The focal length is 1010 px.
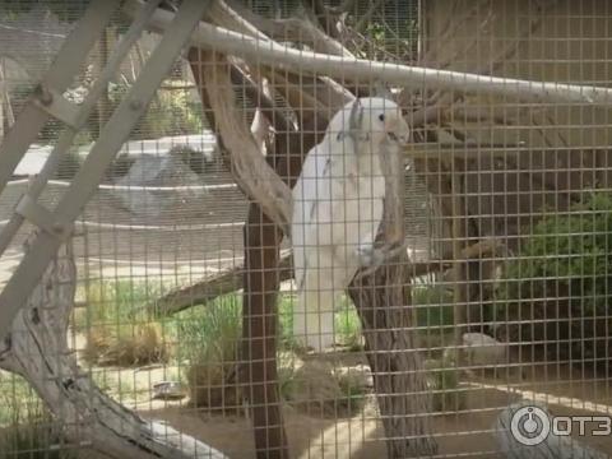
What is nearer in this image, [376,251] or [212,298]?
[376,251]

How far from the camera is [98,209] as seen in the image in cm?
389

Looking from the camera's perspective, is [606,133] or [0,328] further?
[606,133]

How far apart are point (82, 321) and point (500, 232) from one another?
258 centimetres

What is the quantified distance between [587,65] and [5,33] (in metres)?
2.60

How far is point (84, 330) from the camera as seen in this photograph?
169 inches

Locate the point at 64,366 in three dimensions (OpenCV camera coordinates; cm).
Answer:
(-85, 48, 358)

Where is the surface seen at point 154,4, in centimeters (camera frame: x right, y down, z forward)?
(-40, -60, 269)

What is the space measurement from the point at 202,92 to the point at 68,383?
1.11 m

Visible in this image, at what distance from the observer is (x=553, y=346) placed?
17.6 feet

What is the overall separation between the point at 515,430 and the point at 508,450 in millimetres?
105

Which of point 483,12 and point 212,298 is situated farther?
point 212,298

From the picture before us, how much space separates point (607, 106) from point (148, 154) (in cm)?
231

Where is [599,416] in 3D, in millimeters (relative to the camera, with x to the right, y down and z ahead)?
(1251, 795, 4289)

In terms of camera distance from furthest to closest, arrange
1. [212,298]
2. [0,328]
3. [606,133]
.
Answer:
[212,298] → [606,133] → [0,328]

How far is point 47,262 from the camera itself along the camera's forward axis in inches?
104

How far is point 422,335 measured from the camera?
16.0 feet

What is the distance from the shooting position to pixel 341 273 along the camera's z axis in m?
3.04

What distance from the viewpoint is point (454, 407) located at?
4.55 metres

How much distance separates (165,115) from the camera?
4.36 metres

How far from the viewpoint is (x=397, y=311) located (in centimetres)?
378

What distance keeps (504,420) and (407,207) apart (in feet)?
4.62

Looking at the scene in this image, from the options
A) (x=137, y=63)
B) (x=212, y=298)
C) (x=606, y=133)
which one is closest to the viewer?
(x=606, y=133)
